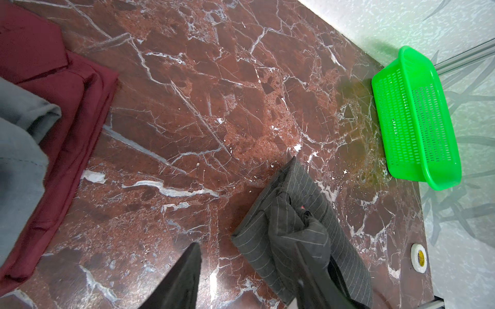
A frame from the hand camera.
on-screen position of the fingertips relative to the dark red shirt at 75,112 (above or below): below
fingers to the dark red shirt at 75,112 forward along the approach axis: 5.0 in
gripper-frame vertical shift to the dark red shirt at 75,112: 1.6 in up
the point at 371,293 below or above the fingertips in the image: below
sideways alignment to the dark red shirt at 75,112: 7.2 in left
